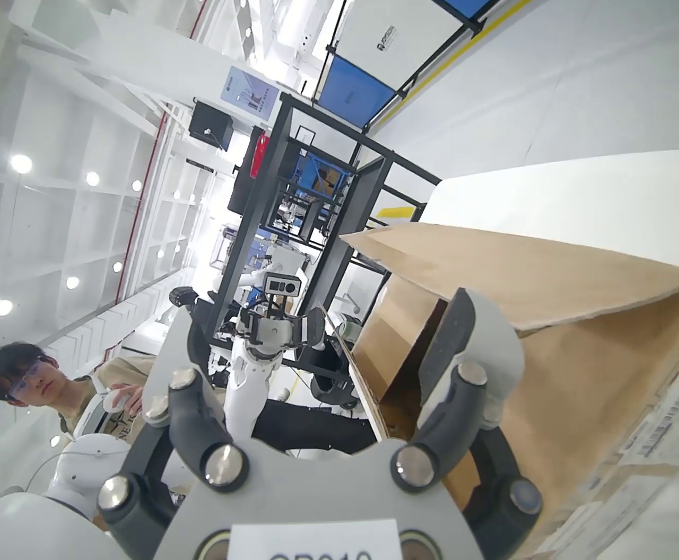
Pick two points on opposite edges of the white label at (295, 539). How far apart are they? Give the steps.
Real size: about 3.1 cm
Opposite edges: (229, 539), (399, 539)
Size in the image = 399 - 229 = 170 px
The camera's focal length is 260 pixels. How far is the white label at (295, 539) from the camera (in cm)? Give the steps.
Depth = focal length * real size / size in the image = 260 * 3.1 / 170 = 4.7 cm
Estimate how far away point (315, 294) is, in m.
1.011
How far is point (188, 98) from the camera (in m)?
2.932
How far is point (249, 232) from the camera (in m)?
0.794
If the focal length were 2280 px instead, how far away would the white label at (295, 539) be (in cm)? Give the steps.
Depth = focal length * real size / size in the image = 2280 * 3.1 / 170 = 41.6 cm
